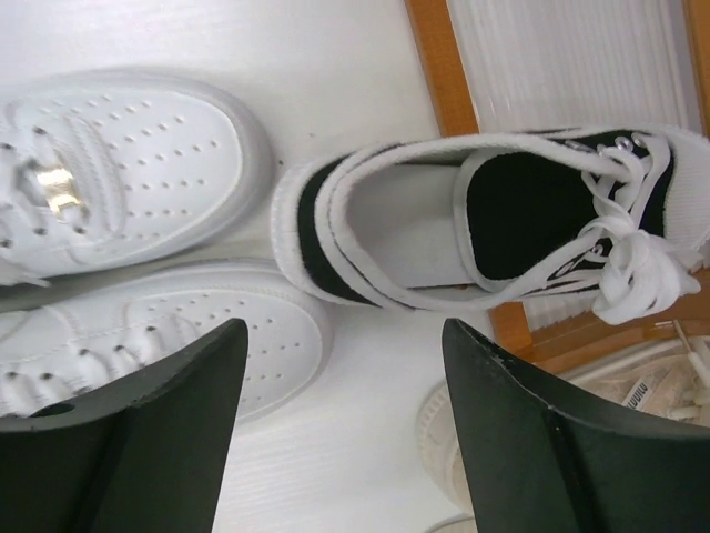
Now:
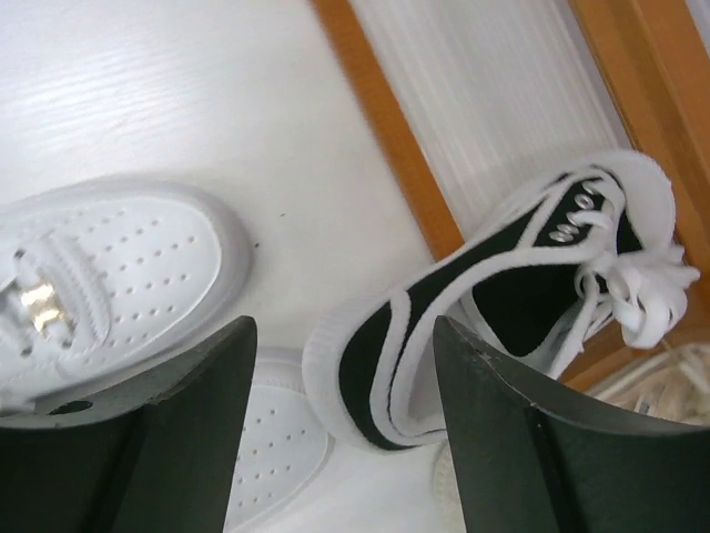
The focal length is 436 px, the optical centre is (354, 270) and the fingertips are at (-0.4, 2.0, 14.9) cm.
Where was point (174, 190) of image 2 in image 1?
[202, 90]
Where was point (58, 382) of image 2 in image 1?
[70, 266]
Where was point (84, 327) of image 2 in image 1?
[99, 216]
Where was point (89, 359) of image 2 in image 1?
[101, 248]
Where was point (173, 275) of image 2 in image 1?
[192, 178]
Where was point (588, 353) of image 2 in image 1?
[599, 326]
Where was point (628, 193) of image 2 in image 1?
[678, 171]
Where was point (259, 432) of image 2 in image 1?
[254, 338]
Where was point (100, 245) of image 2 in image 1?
[121, 136]
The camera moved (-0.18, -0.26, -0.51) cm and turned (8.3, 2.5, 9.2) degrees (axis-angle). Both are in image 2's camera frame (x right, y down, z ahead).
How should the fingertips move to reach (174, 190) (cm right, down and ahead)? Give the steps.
Match in image 1: (202, 90)
Lens distortion: small
With the camera's turn undone = (202, 90) rotated by (-8.3, -2.5, -9.2) degrees = (166, 184)
Disparity in x = 166 - 174 = -8 px, too small to triangulate
Depth by eye ≈ 21.5 cm
Right of the camera = (x - centre x) · depth / focal length = (174 - 354) · 21.5 / 436 = -8.9 cm
Down from the camera = (y - centre y) · depth / focal length = (190 - 270) · 21.5 / 436 = -3.9 cm
From the fingertips = (right, down, depth) - fingertips = (-8.9, -3.9, 21.5) - (-0.4, 2.0, 14.9) = (-8.5, -5.9, 6.6) cm
Is that point where the fingertips would close? no
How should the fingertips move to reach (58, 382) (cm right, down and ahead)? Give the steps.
Match in image 1: (70, 266)
Lens distortion: small
With the camera's turn undone = (70, 266) rotated by (-8.3, -2.5, -9.2) degrees = (45, 380)
Disparity in x = 45 - 58 = -13 px
Pixels from centre = 45 - 354 = -309 px
Depth = (focal length · move right - pixels from centre · move ahead) / disparity = (436 · (-0.18) - (-309) · (-0.51)) / (-13) = (-78.48 - 157.59) / (-13) = -236.07 / (-13) = 18.2 cm
Right of the camera ≈ -12.6 cm
Down from the camera ≈ 4.8 cm
From the fingertips = (right, down, depth) - fingertips = (-12.6, 4.8, 18.2) - (-0.4, 2.0, 14.9) = (-12.2, 2.8, 3.3) cm
Is that point where the fingertips would close? no
